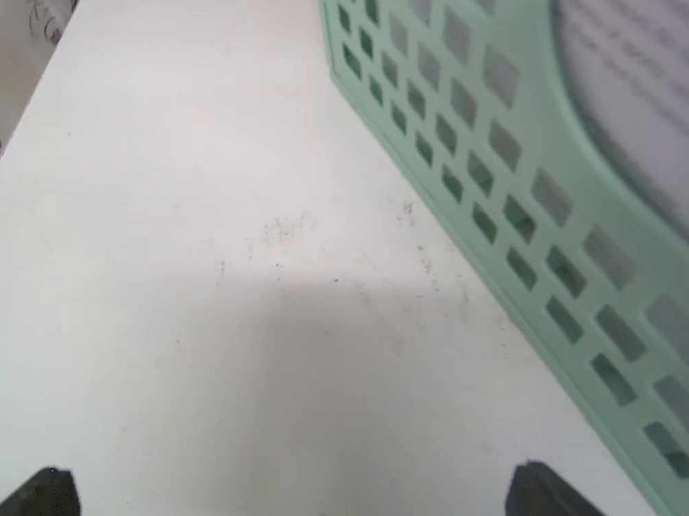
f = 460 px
<question>To get the file rack at (462, 120) straight ahead of the gripper, up or down in its camera view?</question>
<answer>Up</answer>
<question>In gripper-forward terms, how far away is the file rack at (462, 120) from the tips, in centimetres? Roughly is fine.</question>
<answer>9 cm</answer>
<question>Is the file rack at (462, 120) sitting left or right of the fingertips?</question>
<answer>Right</answer>
